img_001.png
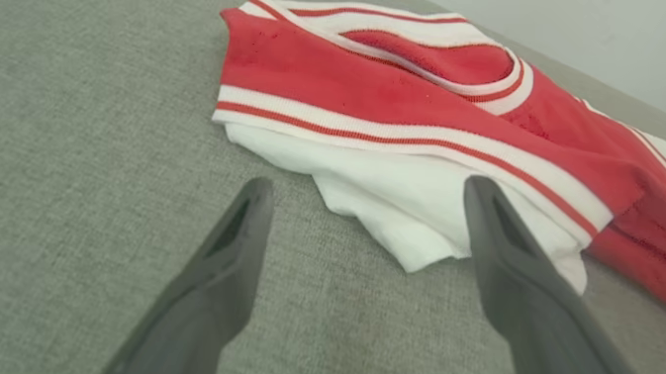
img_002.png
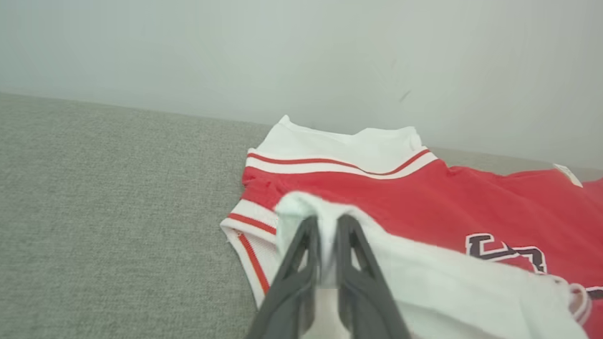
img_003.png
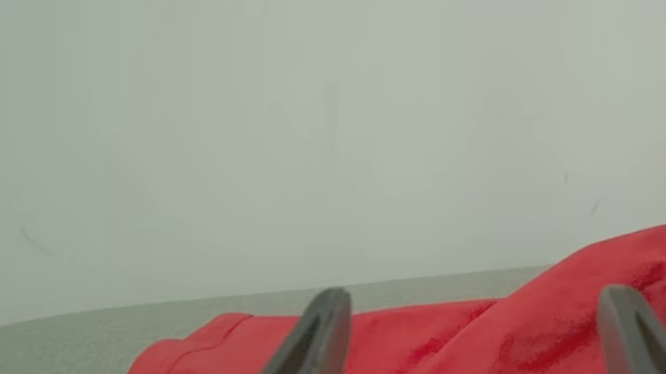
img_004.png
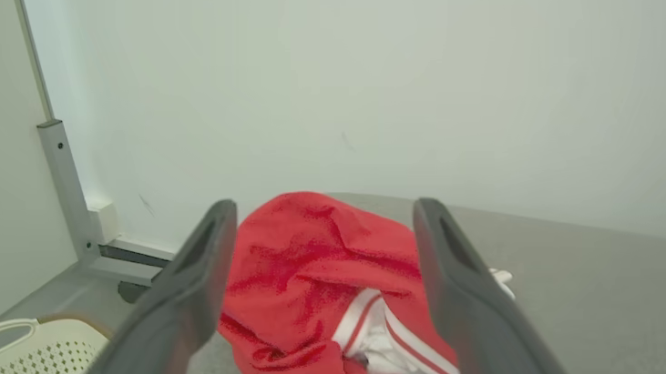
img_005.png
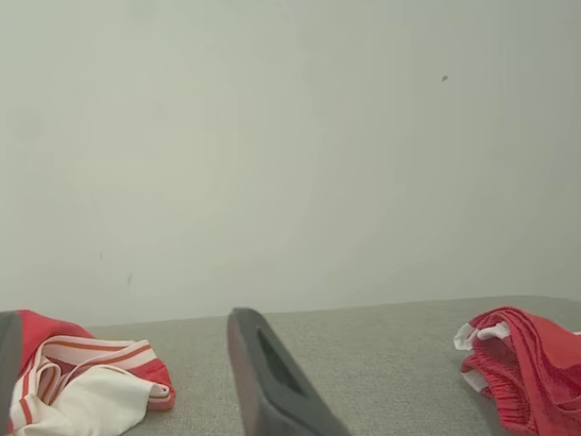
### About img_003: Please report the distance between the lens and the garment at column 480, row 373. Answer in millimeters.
287

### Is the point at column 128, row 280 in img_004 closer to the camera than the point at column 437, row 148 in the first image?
No

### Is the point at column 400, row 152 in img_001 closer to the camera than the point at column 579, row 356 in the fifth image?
Yes

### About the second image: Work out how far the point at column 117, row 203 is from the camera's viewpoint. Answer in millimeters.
205

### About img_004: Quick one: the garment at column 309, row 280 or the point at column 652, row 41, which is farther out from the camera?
point at column 652, row 41

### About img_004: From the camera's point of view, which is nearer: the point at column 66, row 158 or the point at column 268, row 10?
point at column 268, row 10

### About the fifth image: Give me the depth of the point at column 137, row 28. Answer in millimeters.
614

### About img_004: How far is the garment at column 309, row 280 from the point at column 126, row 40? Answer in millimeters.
694

